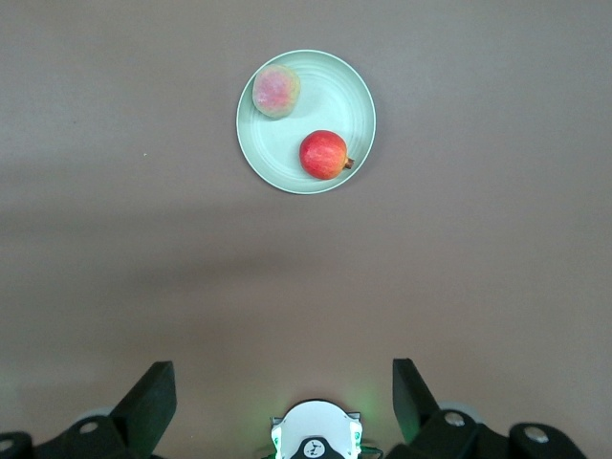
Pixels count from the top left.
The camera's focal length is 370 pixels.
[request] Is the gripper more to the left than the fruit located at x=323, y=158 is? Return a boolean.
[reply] true
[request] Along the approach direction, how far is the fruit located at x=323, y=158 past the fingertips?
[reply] Approx. 41.2cm.
